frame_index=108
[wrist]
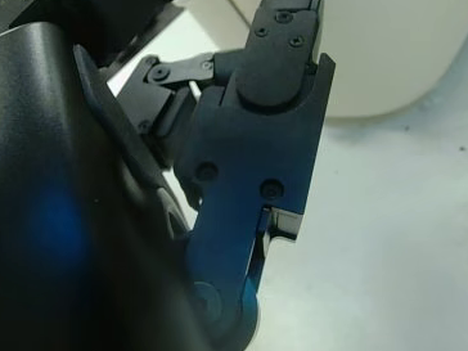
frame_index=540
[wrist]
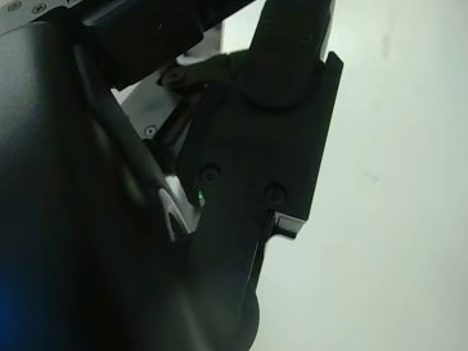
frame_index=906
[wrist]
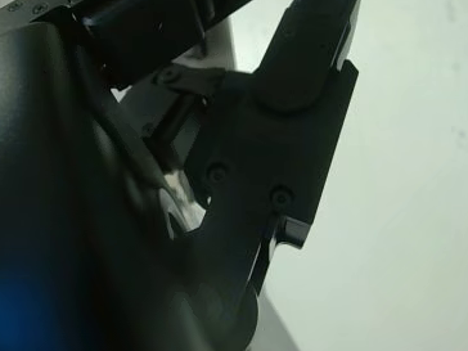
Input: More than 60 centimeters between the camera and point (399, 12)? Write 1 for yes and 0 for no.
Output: 0
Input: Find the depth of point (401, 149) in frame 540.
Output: 17.6 centimeters.
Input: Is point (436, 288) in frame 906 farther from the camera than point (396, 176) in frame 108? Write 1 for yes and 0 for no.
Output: 1
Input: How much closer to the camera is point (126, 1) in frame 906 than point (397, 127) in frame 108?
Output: 11.5 centimeters.
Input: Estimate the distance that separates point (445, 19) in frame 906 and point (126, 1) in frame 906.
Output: 22.1 centimeters.
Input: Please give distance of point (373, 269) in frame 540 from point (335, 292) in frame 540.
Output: 3.9 centimeters.
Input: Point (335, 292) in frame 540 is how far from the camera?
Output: 23.3 centimeters.
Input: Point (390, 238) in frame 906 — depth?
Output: 35.9 centimeters.
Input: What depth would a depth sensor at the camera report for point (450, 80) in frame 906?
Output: 24.3 centimeters.
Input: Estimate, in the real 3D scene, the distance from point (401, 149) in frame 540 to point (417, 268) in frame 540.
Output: 5.1 centimeters.
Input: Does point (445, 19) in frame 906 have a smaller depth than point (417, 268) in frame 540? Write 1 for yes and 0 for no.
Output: 0
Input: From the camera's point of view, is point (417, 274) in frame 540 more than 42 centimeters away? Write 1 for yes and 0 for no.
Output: 0
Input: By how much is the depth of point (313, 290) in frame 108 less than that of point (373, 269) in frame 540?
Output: 2.9 centimeters.
